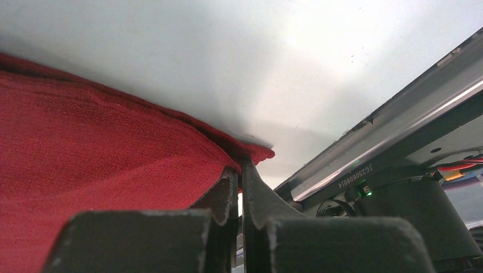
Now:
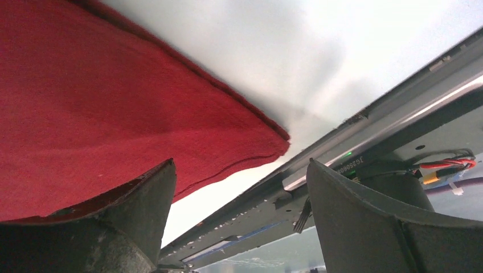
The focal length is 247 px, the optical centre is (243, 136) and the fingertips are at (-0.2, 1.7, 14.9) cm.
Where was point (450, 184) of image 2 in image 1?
[477, 176]
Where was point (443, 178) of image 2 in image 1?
[469, 173]
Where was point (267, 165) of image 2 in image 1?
[271, 180]
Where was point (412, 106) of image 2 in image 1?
[421, 108]
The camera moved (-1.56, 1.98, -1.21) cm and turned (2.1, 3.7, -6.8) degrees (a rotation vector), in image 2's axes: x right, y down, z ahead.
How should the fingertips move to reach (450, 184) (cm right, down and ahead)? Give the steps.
Same point in image 1: (477, 176)
Lens distortion: small
Without the rotation = (477, 176) rotated by (-2.1, -3.7, 6.8) degrees = (444, 208)
Disparity in y = 208 − 184 = 24 px
Pixels from centre = 208 − 136 = 72 px
Depth = (focal length × move down − pixels from centre × move ahead) ÷ disparity = (247 × 1.98 − 72 × (-1.21)) ÷ 24 = (489.06 − (-87.12)) ÷ 24 = 576.18 ÷ 24 = 24.0 cm
Right of the camera ≈ 20.4 cm
Down from the camera ≈ 4.7 cm
From the fingertips = (right, down, depth) − fingertips = (20.4, 4.7, 24.0) − (-0.2, 1.7, 14.9) = (20.6, 3.0, 9.1) cm
If I closed now, would that point be between the fingertips? no
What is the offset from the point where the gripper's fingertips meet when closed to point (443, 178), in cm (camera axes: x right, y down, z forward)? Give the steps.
Same point in image 1: (469, 173)
Lens distortion: small
Without the rotation = (469, 173) rotated by (-2.1, -3.7, 6.8) degrees = (437, 204)
Disparity in y = 204 − 178 = 26 px
Pixels from centre = 204 − 136 = 68 px
Depth = (focal length × move down − pixels from centre × move ahead) ÷ disparity = (247 × 1.98 − 68 × (-1.21)) ÷ 26 = (489.06 − (-82.28)) ÷ 26 = 571.34 ÷ 26 = 22.0 cm
Right of the camera ≈ 18.2 cm
Down from the camera ≈ 3.8 cm
From the fingertips = (right, down, depth) − fingertips = (18.2, 3.8, 22.0) − (-0.2, 1.7, 14.9) = (18.4, 2.1, 7.1) cm
If I closed now, would that point be between the fingertips? no
